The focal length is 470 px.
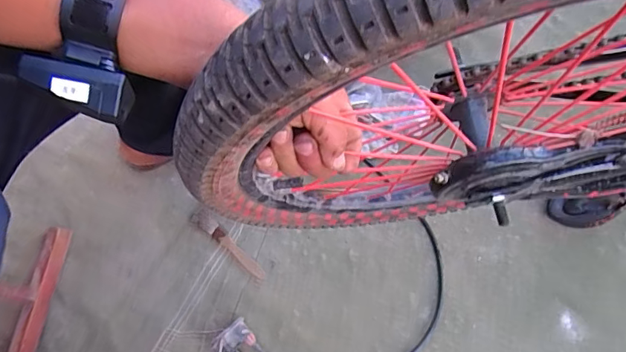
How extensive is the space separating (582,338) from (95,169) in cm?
83.3

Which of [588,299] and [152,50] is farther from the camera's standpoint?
[588,299]

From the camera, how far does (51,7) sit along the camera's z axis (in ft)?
1.009

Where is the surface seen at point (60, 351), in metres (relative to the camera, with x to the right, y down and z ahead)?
(-0.380, 0.264, 0.705)

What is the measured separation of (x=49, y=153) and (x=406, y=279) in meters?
0.640

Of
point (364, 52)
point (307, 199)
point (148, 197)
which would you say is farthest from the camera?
point (148, 197)

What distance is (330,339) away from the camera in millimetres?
718

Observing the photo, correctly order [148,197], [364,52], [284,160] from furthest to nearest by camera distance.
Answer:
[148,197] > [284,160] > [364,52]

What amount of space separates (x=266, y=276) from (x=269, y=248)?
4.6 cm

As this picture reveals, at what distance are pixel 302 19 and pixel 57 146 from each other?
74.4cm

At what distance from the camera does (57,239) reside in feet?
2.484

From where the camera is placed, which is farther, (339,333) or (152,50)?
(339,333)

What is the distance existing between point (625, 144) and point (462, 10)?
230 mm

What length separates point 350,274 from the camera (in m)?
0.752

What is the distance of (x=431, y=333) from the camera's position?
28.36 inches

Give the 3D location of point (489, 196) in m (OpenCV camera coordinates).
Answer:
(0.146, 0.017, 0.387)

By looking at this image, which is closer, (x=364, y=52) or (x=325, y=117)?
(x=364, y=52)

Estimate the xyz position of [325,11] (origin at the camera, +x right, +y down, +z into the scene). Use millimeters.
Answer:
(6, -72, 206)

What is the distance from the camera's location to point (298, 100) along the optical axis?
0.243 metres

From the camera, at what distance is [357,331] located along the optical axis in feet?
2.369

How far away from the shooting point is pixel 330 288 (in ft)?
2.449

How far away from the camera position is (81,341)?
0.716 m

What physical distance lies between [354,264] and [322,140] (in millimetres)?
462
